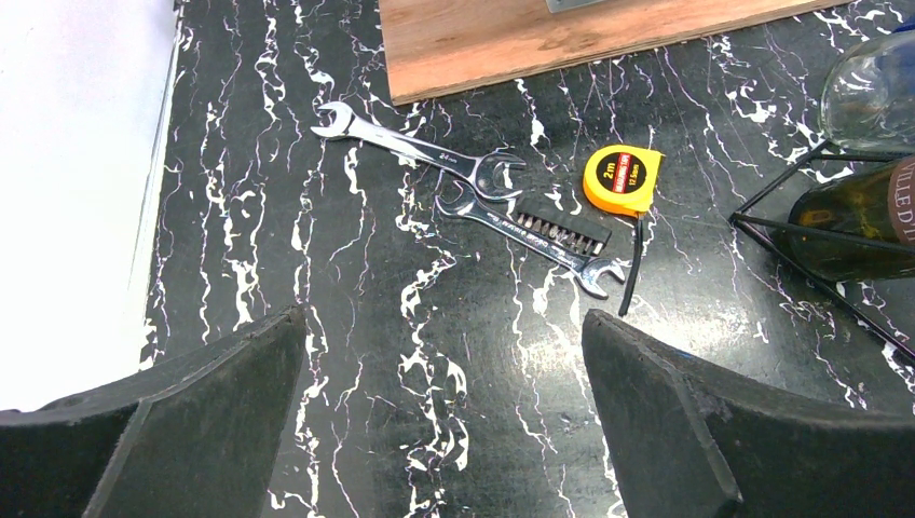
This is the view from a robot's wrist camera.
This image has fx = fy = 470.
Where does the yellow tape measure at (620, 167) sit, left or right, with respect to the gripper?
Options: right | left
right
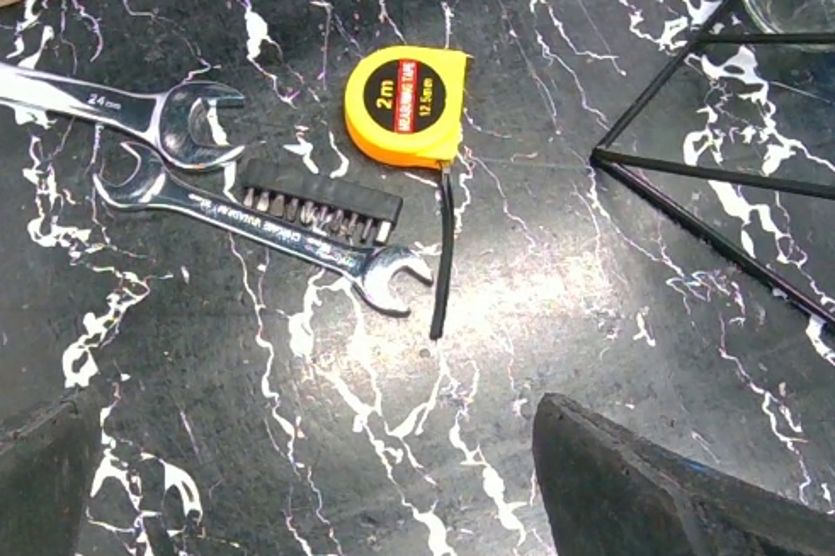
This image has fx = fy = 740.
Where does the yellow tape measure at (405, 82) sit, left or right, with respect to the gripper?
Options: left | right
right
